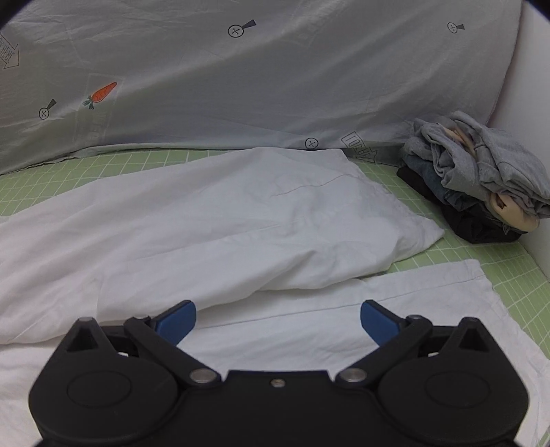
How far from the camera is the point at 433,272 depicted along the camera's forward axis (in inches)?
11.81

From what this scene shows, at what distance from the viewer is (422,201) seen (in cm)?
47.1

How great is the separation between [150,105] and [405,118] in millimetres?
539

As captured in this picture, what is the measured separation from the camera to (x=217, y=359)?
179mm

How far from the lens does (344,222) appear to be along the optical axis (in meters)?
0.338

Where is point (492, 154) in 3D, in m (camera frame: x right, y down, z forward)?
(0.335, -0.133, 0.286)

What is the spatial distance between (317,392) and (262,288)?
0.575ft

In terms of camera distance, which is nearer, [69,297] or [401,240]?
[69,297]

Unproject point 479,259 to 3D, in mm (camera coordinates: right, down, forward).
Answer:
(354, 37, 358)

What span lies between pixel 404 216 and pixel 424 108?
0.305 m

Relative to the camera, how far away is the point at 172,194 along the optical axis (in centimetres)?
31.1

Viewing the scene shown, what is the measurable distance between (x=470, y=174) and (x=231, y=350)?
0.411m

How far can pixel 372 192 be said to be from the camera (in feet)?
1.392

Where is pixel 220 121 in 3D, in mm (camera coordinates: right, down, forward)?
(-119, -231, 462)

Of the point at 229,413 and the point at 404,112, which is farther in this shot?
the point at 404,112

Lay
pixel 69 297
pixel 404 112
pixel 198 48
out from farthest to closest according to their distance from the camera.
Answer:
pixel 404 112, pixel 198 48, pixel 69 297

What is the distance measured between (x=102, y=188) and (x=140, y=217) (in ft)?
0.397

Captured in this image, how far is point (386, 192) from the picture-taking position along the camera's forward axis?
0.444 metres

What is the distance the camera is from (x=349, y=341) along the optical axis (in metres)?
0.202

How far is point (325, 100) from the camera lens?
18.44 inches

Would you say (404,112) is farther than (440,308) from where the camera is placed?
Yes

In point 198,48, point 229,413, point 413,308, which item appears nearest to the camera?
point 229,413

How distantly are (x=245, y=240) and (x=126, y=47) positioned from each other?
41.9cm
